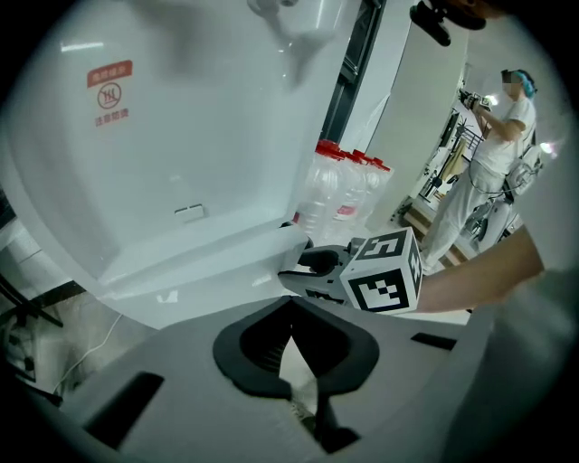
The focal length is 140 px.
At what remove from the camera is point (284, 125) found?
0.129 metres

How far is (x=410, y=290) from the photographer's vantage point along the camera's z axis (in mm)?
95

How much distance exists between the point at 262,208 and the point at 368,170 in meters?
0.779

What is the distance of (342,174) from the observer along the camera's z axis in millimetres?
474

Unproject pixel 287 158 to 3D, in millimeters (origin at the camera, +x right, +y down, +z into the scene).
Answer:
(-2, -86, 156)

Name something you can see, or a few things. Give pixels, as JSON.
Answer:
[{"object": "clear bottles", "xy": [348, 194]}]

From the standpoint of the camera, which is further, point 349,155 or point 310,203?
point 349,155

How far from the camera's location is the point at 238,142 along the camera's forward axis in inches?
4.70

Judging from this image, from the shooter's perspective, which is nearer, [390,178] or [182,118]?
[182,118]

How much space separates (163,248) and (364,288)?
0.213 m

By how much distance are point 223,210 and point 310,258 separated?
176 mm

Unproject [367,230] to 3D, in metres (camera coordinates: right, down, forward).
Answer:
(0.652, 0.012, 1.043)

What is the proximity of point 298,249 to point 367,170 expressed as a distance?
0.738 m

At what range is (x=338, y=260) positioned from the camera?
206 millimetres

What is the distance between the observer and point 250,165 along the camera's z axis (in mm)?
147

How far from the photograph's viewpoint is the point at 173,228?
0.127 meters

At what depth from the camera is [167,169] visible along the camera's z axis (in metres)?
0.092

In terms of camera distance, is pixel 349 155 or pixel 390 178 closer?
pixel 349 155
